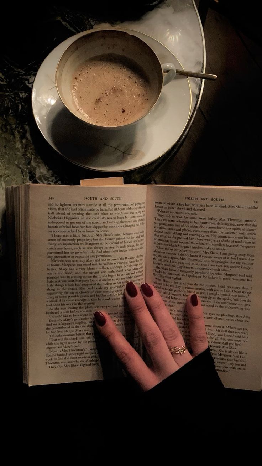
Query: does the white saucer seen at (111,141) exceed 300 mm in distance from the camera
Yes or no?
Result: Yes
Query: Kindly provide the distance between point (145,107) and the book page seen at (80,274). (in millimeters)
Result: 174
Query: Which is closest to the camera between point (205,150) and the white ceramic cup seen at (103,48)?
Result: white ceramic cup seen at (103,48)
